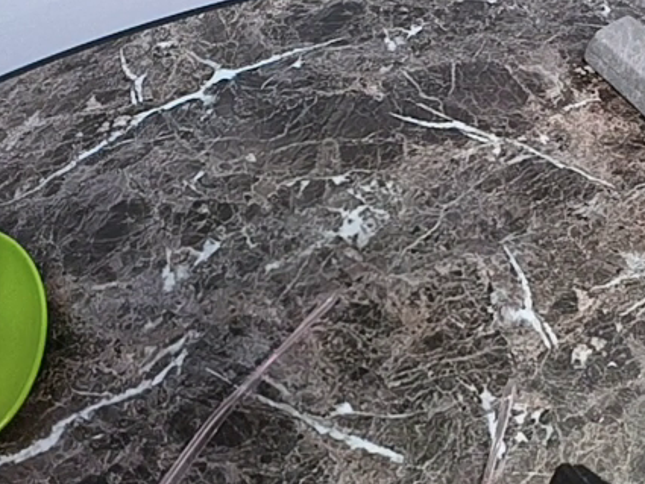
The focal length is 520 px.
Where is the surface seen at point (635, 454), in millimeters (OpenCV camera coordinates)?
(182, 125, 250)

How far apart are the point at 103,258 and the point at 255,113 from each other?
5.76 inches

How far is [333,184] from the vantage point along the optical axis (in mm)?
334

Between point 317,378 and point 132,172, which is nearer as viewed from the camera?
point 317,378

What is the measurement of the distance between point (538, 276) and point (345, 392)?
0.453 feet

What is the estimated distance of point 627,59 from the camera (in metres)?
0.35

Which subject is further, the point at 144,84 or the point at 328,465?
the point at 144,84

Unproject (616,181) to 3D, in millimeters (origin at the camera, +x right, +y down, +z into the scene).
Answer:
(215, -43, 337)

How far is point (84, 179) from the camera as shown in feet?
1.10

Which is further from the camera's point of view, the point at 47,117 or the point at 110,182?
the point at 47,117

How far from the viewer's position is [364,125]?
356 mm

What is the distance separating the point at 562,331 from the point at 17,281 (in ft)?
1.10

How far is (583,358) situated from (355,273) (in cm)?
14.7

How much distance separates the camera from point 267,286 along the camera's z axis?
302mm

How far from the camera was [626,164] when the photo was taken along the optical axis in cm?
34.4

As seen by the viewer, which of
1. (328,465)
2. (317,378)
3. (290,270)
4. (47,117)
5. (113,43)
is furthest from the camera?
(113,43)

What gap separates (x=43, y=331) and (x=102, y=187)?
0.11m

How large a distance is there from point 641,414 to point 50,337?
36.0cm

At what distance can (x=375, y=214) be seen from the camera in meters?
0.32

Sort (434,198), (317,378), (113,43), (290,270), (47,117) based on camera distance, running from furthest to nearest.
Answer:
(113,43), (47,117), (434,198), (290,270), (317,378)

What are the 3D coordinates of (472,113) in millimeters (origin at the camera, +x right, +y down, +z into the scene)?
(110, -94, 363)

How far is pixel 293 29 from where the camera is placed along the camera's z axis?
40.4 centimetres

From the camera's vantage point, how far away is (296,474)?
252mm
